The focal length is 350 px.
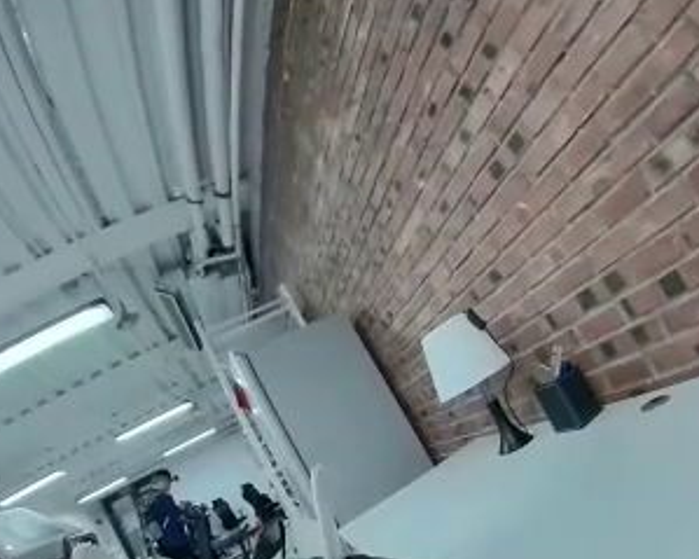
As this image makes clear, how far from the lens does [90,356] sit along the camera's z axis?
3258 millimetres

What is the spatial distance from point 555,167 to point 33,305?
332.4 centimetres

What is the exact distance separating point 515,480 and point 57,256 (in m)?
2.822

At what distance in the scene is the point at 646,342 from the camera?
0.592 meters

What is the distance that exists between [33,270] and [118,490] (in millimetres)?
3611

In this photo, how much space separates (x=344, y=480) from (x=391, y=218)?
39.89 inches

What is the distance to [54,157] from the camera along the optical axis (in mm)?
1661

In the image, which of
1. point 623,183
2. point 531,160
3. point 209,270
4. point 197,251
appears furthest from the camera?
point 209,270

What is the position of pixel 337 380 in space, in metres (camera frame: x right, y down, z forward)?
(-0.050, 0.429, 1.481)

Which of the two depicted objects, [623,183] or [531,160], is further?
[531,160]

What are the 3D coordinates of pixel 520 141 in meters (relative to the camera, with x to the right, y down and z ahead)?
(0.364, -0.314, 0.751)

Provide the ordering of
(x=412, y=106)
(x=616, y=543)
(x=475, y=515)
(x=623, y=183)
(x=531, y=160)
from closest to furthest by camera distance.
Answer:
(x=616, y=543), (x=475, y=515), (x=623, y=183), (x=531, y=160), (x=412, y=106)

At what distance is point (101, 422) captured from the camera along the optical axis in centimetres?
403.3

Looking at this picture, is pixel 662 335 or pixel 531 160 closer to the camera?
pixel 662 335

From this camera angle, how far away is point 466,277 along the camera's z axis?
1.018m

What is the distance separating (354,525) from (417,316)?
0.763 m

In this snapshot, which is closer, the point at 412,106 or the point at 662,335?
the point at 662,335

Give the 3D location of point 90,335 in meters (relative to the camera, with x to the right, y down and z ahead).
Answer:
(-2.563, 0.412, 3.010)

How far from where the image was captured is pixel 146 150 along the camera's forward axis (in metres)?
2.028

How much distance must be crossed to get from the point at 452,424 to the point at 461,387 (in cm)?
58.1

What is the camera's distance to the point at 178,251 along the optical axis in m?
2.887

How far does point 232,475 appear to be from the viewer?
4.007 metres

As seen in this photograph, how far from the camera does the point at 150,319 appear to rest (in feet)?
11.151
